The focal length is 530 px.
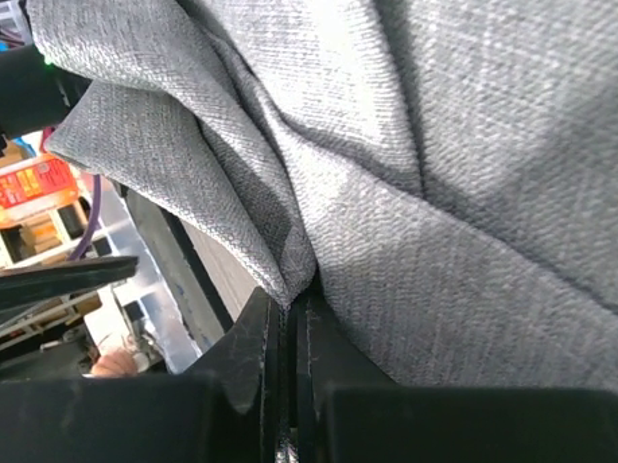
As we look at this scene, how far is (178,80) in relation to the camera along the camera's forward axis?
121 millimetres

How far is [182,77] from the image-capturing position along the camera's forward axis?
0.12m

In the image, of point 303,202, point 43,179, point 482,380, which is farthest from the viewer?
point 43,179

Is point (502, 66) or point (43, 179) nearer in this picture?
point (502, 66)

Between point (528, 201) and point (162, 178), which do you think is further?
point (162, 178)

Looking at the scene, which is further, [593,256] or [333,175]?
[333,175]

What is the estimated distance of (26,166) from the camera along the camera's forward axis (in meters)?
0.74

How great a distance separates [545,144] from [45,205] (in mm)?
842

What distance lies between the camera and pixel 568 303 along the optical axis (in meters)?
0.08

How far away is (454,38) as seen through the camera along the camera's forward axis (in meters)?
0.08

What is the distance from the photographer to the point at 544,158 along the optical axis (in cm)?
7.2

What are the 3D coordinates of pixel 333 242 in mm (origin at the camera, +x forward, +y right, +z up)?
(115, 5, -2)

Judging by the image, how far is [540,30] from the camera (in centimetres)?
6.5

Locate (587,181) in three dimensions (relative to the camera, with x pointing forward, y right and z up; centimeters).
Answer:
(6.8, 3.6, 0.6)

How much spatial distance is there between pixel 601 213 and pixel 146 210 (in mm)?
355

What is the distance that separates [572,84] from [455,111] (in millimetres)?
21

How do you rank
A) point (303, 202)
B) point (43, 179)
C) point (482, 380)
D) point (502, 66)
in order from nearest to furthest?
1. point (502, 66)
2. point (482, 380)
3. point (303, 202)
4. point (43, 179)

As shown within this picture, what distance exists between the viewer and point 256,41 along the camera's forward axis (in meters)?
0.11

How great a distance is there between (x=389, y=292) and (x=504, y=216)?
3.2cm

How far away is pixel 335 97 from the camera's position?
10.0 centimetres

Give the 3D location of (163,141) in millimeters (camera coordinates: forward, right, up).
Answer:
(132, -36, 22)

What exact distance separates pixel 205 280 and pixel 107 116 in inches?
8.60

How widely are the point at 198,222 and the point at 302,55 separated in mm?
47
